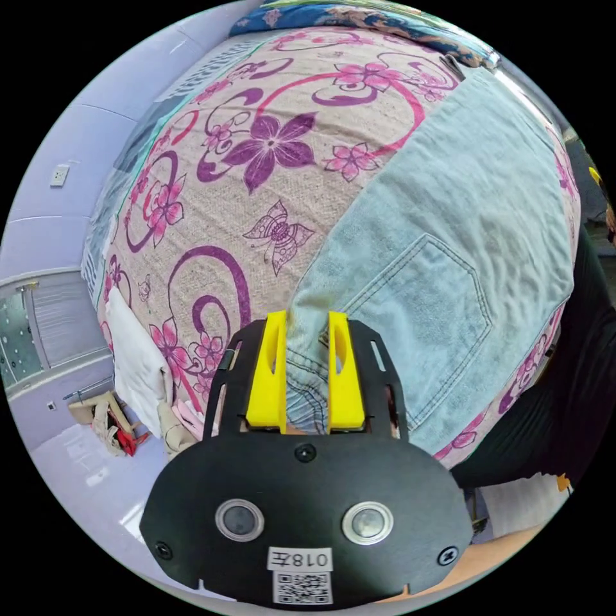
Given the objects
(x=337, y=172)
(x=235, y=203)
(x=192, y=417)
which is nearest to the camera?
(x=337, y=172)

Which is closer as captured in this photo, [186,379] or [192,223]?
[192,223]

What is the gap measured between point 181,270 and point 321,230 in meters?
0.236

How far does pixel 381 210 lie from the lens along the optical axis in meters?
0.171

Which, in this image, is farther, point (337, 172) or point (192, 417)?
point (192, 417)

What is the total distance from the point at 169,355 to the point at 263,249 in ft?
0.939

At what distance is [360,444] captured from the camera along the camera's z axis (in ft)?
0.157

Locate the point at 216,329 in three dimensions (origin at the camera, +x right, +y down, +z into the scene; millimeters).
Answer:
(-143, 26, 248)

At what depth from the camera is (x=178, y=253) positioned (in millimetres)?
246

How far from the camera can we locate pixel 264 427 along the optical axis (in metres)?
0.060

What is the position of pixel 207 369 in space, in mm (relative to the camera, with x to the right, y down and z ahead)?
(-176, 98, 266)

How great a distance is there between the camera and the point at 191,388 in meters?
0.282

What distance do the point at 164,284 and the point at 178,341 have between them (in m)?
0.108

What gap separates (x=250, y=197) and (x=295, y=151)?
0.090 meters

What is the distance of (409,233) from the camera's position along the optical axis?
0.169 meters

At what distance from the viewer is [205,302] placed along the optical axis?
0.246m

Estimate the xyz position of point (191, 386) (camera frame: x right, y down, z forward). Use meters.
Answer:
(-0.229, 0.142, 0.282)

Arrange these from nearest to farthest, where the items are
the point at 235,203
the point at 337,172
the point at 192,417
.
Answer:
the point at 337,172 < the point at 235,203 < the point at 192,417

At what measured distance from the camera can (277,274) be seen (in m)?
0.217

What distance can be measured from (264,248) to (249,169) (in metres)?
0.128

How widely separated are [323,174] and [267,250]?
12.0 cm

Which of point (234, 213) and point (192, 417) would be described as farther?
point (192, 417)

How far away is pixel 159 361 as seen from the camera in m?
0.251
